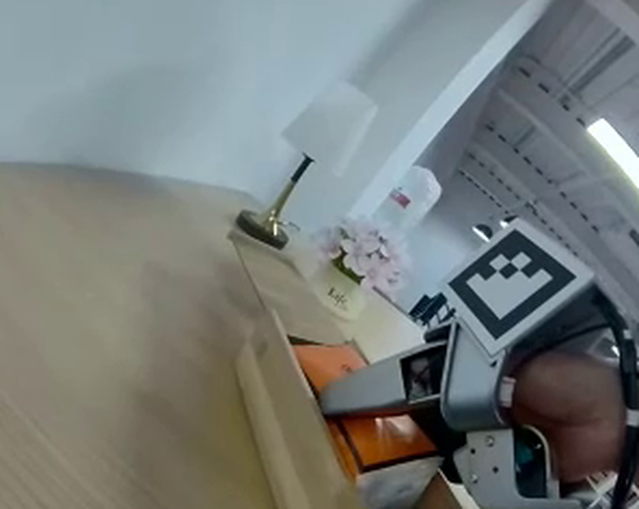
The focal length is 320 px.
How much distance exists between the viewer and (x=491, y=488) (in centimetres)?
11.8

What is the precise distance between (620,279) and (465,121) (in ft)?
9.89

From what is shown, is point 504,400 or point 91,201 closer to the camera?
point 504,400

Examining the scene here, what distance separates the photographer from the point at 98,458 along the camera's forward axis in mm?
162

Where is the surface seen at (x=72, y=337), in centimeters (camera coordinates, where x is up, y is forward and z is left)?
(-5.5, 24.1, 20.9)

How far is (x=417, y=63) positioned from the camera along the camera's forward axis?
124.7 centimetres

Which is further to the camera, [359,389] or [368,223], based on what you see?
[368,223]

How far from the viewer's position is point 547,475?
109 millimetres

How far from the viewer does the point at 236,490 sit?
19.0 cm

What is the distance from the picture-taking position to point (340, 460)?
0.17 metres

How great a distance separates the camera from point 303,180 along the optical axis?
54.38 inches

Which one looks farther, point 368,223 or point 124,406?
point 368,223

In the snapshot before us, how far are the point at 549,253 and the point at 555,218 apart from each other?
16.419 feet

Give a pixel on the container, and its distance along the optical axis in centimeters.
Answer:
[281,443], 21.3 centimeters

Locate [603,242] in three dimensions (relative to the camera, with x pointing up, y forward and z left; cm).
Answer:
(44.5, 368.0, -385.2)

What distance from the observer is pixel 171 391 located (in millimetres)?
248

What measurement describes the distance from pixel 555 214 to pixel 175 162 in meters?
4.83

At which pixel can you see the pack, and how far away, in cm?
(376, 438), 18.0 cm

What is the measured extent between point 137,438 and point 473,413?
0.22m
